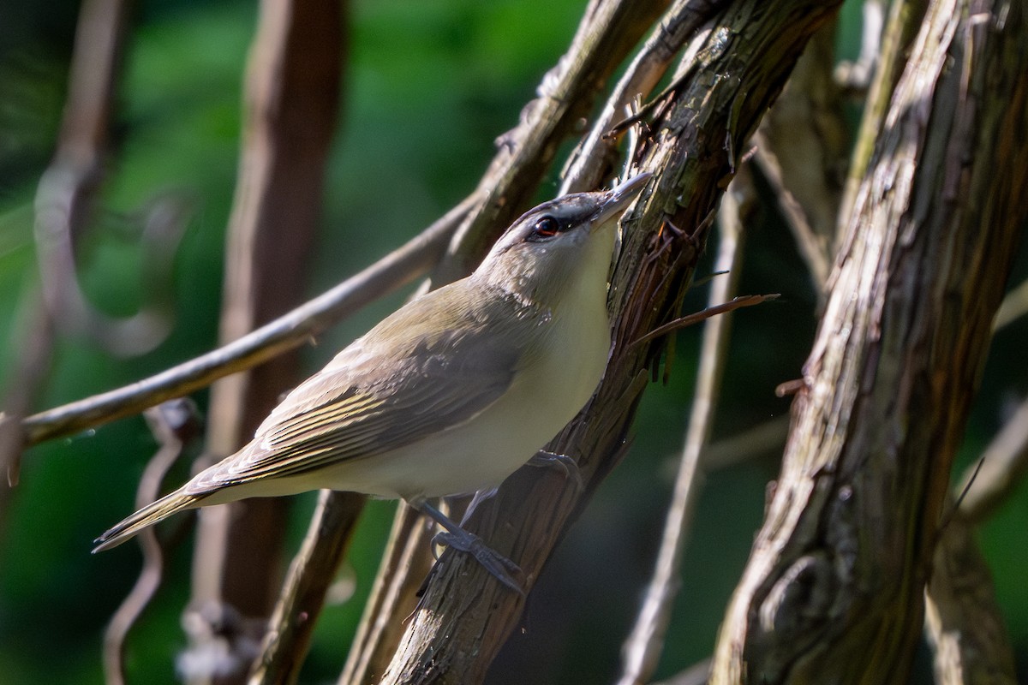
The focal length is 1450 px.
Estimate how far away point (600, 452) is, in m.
0.271
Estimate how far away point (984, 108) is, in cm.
27.6
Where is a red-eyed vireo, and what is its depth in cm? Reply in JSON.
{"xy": [443, 379], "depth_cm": 28.2}
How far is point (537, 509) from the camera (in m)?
0.267
